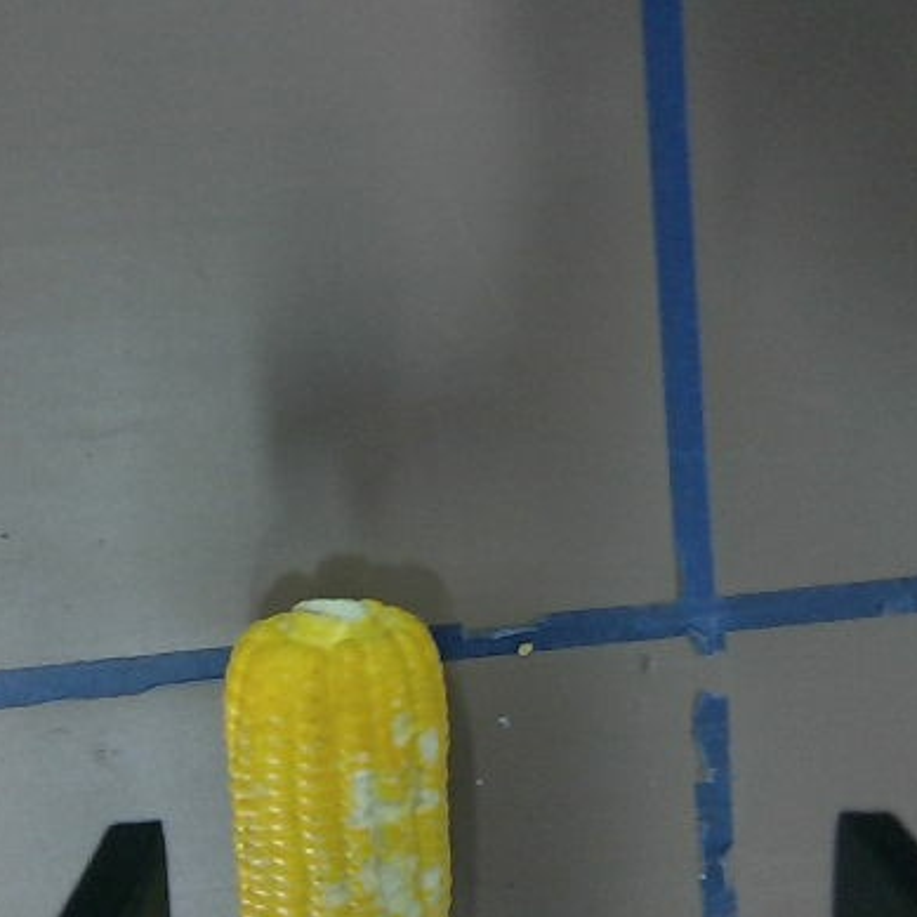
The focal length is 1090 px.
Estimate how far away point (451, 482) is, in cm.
27.5
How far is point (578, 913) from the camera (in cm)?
29.8
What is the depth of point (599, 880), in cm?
29.7
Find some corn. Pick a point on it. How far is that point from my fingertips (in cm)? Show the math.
Where the fingertips would meet: pixel (491, 844), depth ≈ 16.0 cm
Corn: pixel (335, 682), depth ≈ 23.8 cm
Forward = object depth - fingertip depth = 23.8 - 16.0 = 7.8 cm
Right of the fingertips ≈ -2.8 cm
Down from the fingertips ≈ -0.7 cm
Distance = √(forward² + right² + down²) = √(7.8² + (-2.8)² + (-0.7)²) = 8.3 cm
